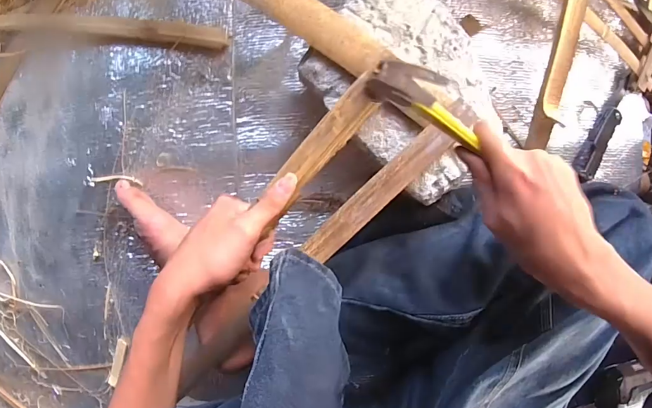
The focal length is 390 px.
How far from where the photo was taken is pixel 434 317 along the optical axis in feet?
1.104

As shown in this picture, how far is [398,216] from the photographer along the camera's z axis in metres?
0.376

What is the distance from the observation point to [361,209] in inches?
13.02

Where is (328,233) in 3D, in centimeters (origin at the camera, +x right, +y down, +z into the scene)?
(0.3, 2.6, 33.4)

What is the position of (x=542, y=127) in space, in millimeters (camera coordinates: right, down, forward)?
(246, -91, 393)

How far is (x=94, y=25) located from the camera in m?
0.368

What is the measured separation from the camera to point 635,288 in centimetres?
21.9

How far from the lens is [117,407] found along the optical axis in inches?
10.16

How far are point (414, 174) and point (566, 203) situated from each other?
13.3cm

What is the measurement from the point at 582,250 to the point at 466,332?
0.151 metres

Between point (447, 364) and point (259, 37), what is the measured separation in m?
0.401

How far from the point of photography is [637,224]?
297mm

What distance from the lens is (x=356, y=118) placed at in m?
0.325

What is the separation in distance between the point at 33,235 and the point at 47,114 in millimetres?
158

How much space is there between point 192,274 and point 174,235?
0.104 meters

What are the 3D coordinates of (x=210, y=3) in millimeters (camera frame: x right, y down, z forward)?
(-138, -230, 392)

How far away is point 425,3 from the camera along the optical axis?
12.66 inches
